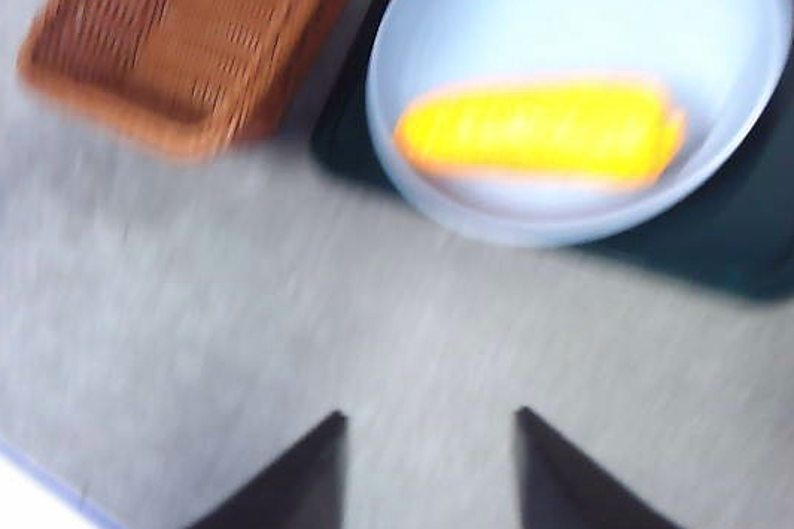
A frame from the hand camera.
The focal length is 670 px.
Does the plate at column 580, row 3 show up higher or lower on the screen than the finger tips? The plate at column 580, row 3 is higher in the picture.
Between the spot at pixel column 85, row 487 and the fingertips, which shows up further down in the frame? The spot at pixel column 85, row 487 is further down in the frame.
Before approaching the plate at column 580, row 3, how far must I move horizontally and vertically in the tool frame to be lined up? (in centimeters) Shift 8.0 cm to the right and 7.4 cm up.
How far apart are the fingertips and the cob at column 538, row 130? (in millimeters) Estimated at 201 mm.
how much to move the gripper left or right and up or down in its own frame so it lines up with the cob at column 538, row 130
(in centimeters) In the tool frame, pointing the fingers straight at the cob at column 538, row 130 calls for a shift of 4.8 cm to the right and 2.2 cm up.
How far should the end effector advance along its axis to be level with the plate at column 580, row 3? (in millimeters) About 277 mm along the axis.
